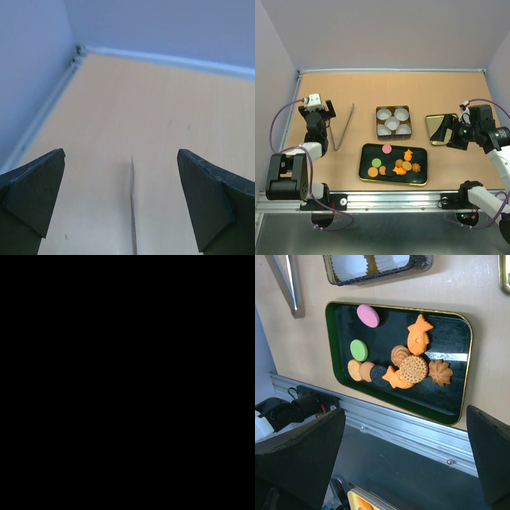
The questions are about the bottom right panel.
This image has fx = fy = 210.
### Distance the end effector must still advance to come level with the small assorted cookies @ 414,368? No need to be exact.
roughly 6 inches

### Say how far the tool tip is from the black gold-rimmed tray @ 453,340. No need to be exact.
roughly 8 inches

